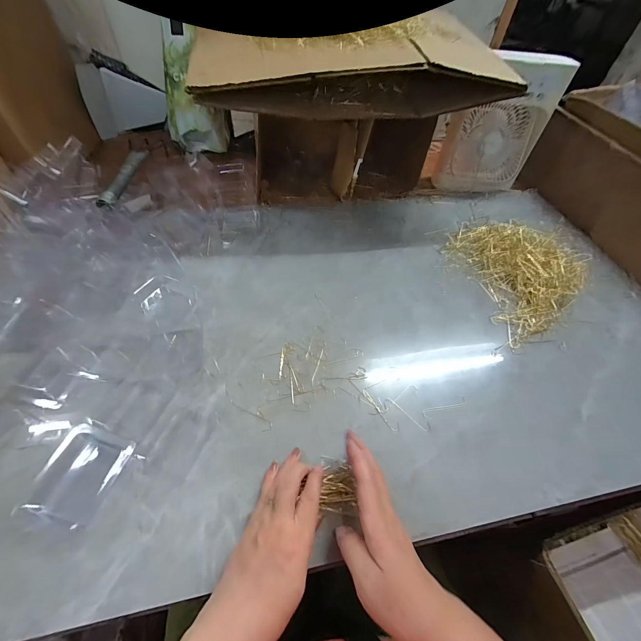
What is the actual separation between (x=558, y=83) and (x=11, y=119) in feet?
3.311

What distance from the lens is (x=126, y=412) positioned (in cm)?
37.3

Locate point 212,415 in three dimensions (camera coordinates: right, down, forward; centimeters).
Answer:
(-12.9, 11.4, 37.5)

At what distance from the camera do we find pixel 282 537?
0.273 m

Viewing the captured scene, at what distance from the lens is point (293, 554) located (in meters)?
0.268

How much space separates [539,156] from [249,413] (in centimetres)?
93.8

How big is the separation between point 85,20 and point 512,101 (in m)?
0.937

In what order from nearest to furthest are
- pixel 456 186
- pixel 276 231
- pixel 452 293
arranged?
pixel 452 293 → pixel 276 231 → pixel 456 186

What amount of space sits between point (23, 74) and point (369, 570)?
3.100 ft

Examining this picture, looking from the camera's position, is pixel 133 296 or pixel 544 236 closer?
pixel 133 296

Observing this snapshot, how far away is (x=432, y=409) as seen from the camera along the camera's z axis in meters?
0.398

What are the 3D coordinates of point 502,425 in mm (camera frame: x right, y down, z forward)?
(229, 132, 394)

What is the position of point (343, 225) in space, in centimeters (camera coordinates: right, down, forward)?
(4.6, -18.9, 62.4)

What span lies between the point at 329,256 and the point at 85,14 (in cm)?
77.4

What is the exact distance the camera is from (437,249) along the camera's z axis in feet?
1.980

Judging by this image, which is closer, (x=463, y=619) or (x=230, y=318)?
(x=463, y=619)

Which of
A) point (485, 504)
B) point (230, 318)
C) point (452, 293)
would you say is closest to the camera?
point (485, 504)

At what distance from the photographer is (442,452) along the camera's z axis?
0.369 m

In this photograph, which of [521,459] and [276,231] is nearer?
[521,459]

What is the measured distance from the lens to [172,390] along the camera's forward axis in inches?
15.46

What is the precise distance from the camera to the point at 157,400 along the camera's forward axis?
38.5 centimetres

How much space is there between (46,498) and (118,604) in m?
0.130

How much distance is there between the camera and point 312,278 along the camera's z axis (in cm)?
52.7
